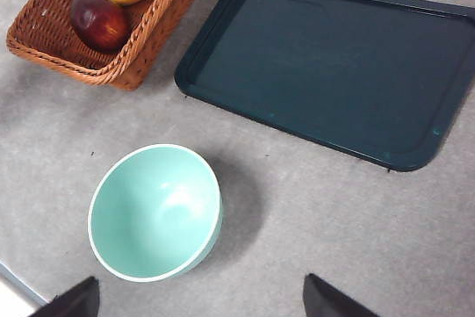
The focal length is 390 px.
To reach the teal bowl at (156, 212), the hand has to go left.
From where the picture was taken, the plum is about 0.426 m away.
The Euclidean distance from the gripper fingertips to the dark flat tray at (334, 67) is 0.317 m.
The planar move that aligns the end effector with the plum is 0.109 m to the left and 0.090 m up.
